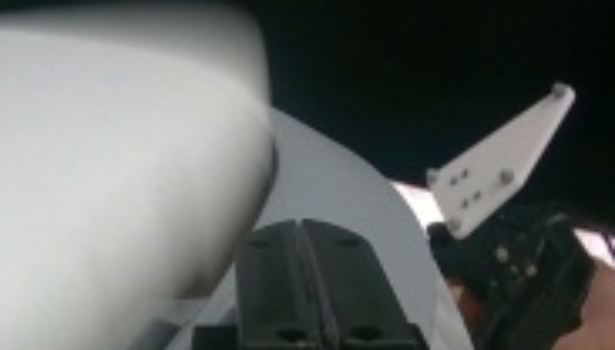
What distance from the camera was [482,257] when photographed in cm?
38.8

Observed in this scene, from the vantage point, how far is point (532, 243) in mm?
380

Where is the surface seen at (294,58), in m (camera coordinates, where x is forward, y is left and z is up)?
(1.349, 0.029, 0.204)

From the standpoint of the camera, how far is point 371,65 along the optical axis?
4.298 ft

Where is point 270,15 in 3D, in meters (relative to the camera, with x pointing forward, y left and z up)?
(1.324, 0.070, 0.277)

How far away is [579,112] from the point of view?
1.232 meters

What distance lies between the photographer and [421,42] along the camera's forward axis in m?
1.267

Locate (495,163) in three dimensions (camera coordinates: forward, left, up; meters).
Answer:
(0.383, -0.093, 0.005)

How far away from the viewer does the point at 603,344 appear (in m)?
0.414

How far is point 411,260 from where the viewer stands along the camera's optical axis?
14.5 centimetres

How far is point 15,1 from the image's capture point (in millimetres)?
1456

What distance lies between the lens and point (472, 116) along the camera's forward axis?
1.291 metres
